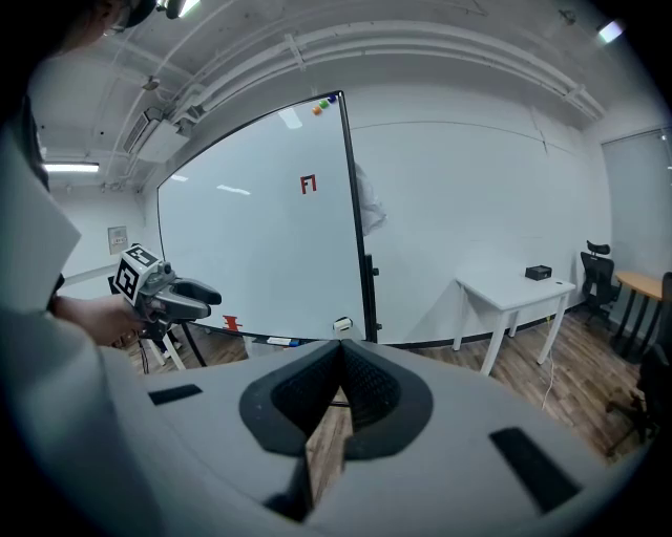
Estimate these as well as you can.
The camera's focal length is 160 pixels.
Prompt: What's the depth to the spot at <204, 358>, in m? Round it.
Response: about 1.48 m

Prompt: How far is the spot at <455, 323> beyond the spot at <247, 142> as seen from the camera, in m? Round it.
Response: about 0.88 m

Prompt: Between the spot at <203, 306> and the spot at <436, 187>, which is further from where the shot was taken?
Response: the spot at <436, 187>

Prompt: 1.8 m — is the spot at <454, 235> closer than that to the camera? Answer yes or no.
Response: yes

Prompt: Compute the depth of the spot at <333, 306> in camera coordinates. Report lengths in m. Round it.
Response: about 0.54 m

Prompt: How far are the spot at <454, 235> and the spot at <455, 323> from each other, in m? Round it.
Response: about 0.89 m

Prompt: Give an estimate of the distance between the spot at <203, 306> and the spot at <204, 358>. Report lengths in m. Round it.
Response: about 2.25 m

